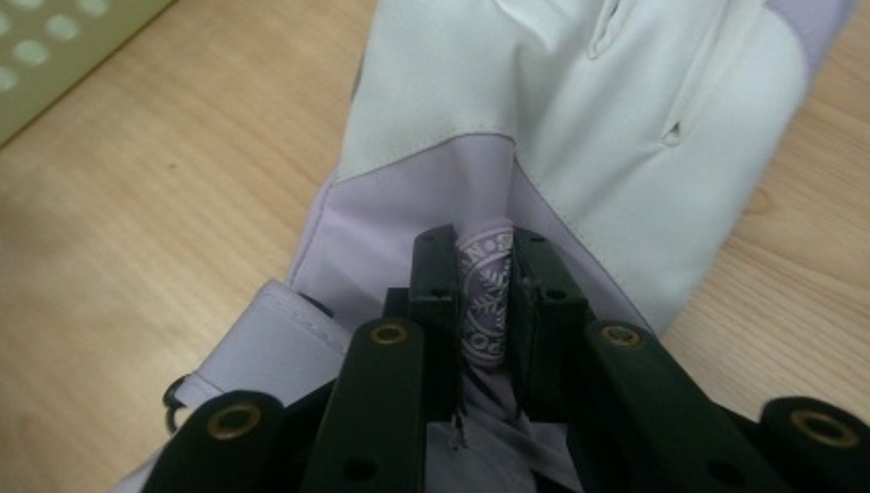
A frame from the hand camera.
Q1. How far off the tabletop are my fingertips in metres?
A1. 0.045 meters.

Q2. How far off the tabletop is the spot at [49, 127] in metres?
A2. 0.000 meters.

